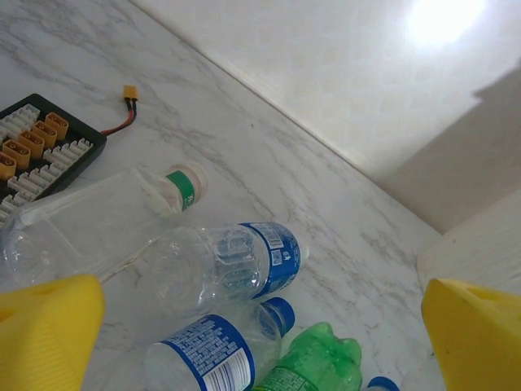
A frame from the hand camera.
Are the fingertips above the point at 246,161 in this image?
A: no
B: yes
A
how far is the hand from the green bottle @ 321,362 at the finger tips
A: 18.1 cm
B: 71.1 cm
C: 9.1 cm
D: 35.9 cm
A
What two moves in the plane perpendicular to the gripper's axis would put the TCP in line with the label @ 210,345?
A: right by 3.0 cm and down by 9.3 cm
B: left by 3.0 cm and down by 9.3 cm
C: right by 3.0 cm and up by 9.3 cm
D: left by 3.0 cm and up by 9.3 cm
B
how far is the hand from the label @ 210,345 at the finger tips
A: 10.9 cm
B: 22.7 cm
A
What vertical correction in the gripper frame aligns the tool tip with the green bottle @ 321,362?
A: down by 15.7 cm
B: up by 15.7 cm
A
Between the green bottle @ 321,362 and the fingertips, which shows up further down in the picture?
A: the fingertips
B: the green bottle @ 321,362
B
